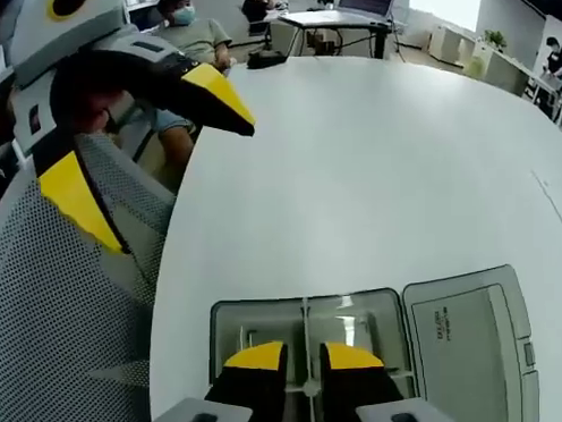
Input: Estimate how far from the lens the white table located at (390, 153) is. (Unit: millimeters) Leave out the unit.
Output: 281
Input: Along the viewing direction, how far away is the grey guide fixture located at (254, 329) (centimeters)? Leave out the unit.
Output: 16.7
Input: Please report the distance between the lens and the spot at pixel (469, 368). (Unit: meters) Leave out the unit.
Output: 0.101
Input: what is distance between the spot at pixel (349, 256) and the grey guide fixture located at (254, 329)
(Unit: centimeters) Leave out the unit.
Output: 10.1
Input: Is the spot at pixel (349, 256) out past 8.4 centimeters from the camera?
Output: Yep.
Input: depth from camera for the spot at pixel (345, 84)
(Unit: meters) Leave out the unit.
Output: 0.425
